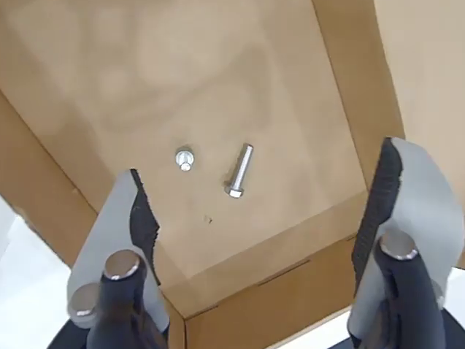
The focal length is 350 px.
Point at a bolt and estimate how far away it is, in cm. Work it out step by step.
Position in the image: (235, 188)
Endpoints: (230, 195), (253, 147)
Span in the image = √((253 − 230)² + (195 − 147)²) = 53 px
Physical span ≈ 4.0 cm
Depth = focal length × physical span / span in the image = 350 × 4.0 / 53 = 26.4 cm
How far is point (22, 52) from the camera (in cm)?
20.2
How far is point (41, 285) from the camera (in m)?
0.27
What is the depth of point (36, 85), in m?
0.21
